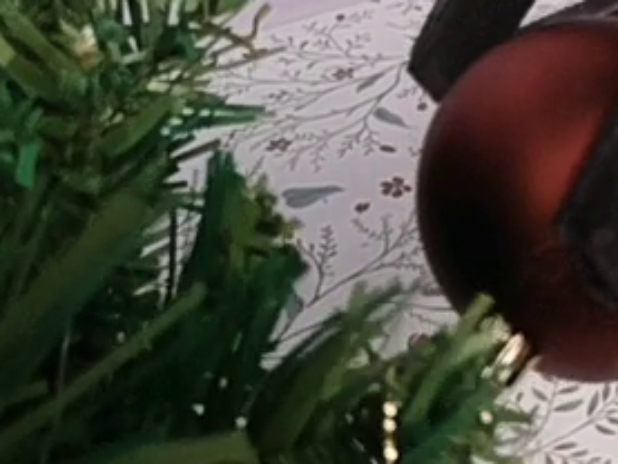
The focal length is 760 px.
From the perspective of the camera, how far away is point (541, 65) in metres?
0.088

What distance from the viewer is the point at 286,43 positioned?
54.7 centimetres

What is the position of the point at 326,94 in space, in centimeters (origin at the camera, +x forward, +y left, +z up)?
(48.3, -1.1, 8.8)

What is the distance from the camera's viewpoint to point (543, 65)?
0.088 m

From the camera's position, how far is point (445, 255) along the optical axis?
3.68 inches

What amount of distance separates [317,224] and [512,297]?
299mm

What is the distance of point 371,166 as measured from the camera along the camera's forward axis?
418mm

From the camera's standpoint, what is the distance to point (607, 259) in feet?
0.233

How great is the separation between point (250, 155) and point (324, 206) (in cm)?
6.8

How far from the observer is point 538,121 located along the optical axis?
8.5 cm

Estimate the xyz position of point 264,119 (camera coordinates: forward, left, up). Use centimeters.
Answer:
(46.8, 2.8, 7.0)

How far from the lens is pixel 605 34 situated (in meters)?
0.088

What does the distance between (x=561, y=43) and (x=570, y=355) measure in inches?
1.51

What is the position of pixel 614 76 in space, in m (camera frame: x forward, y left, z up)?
(0.084, -0.036, 0.019)

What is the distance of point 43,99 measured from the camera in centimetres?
7.0

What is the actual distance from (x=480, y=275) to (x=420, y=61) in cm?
3.7
